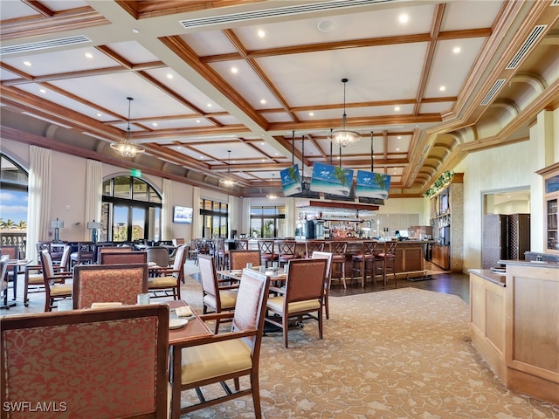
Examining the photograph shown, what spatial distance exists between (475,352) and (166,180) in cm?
1211

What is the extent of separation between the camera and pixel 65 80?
5.86 m

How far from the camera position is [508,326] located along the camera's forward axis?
8.96ft

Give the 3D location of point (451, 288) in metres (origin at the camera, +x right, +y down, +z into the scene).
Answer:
(3.97, 1.83, 7.45)

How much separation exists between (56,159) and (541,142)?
38.5 feet

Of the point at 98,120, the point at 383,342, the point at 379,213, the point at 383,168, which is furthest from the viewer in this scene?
the point at 379,213

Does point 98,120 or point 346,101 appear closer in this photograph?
point 346,101

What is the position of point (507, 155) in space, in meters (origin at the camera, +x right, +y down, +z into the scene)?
(6.07, -1.43, 8.59)

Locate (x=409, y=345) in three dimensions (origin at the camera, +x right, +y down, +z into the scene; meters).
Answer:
(1.51, 1.58, 3.75)

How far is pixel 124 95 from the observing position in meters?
6.47

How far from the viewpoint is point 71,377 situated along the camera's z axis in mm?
1328

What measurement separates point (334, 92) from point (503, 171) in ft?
18.8

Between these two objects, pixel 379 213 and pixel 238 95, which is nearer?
pixel 238 95

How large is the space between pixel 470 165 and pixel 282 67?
7.62 m

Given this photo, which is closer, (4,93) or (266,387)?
(266,387)

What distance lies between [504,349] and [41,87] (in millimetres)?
8170

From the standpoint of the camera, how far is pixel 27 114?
26.3 ft

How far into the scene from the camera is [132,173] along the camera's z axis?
11.4 meters

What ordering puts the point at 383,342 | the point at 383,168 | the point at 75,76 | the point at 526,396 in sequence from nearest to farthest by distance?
the point at 526,396
the point at 383,342
the point at 75,76
the point at 383,168

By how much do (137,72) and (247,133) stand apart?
327 centimetres

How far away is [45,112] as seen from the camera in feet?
23.3

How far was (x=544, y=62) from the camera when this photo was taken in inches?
227

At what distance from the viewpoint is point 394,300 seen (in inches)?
240
